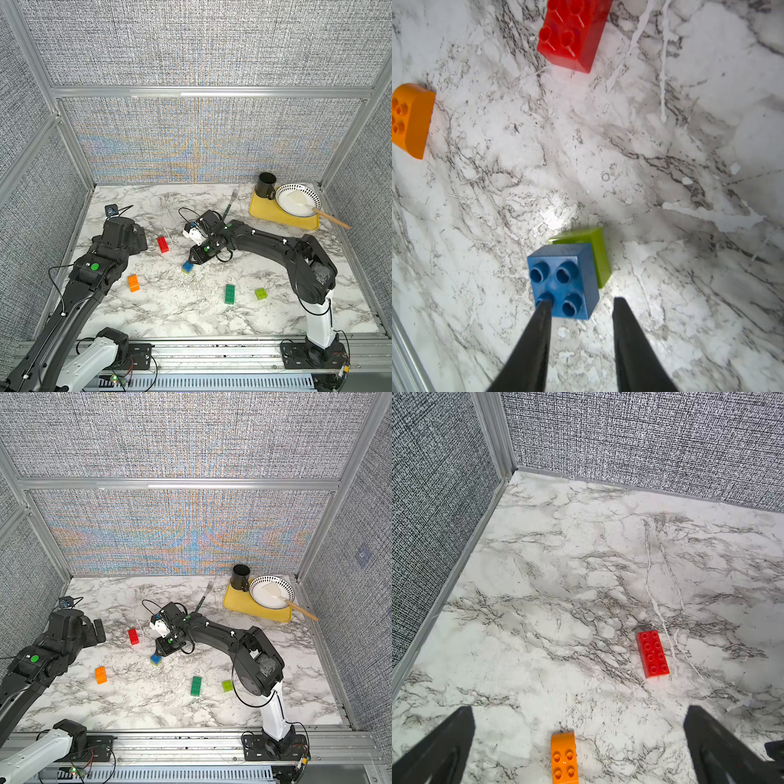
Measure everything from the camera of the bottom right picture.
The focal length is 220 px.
**Question:** For the fingers to point straight at the orange brick at column 563, row 759, how much horizontal and vertical travel is needed?
A: 0.6 inches to the left, 8.1 inches up
B: 0.6 inches to the left, 8.1 inches down
**Answer:** B: 0.6 inches to the left, 8.1 inches down

**Question:** Robot self-check: advance 2.6 inches in gripper direction; still short of the orange brick at column 563, row 759?
A: No
B: Yes
**Answer:** B: Yes

